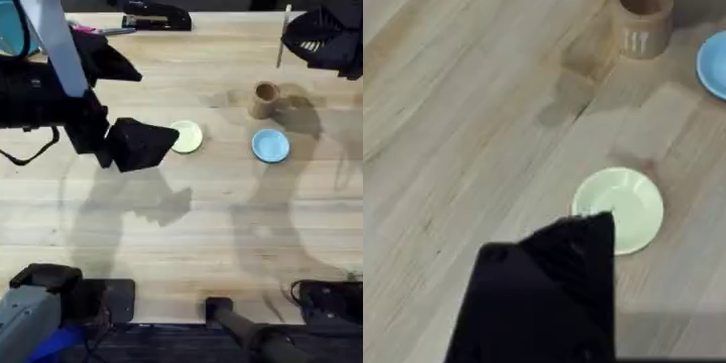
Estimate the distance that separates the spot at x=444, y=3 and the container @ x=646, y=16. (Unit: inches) 8.9 in
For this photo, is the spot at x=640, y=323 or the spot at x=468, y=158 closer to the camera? the spot at x=640, y=323
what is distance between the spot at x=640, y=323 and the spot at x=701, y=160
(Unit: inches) 6.2 in
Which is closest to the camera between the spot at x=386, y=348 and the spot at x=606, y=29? the spot at x=386, y=348
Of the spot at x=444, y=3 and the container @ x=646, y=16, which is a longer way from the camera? the spot at x=444, y=3
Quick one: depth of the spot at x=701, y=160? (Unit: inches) 17.1 in
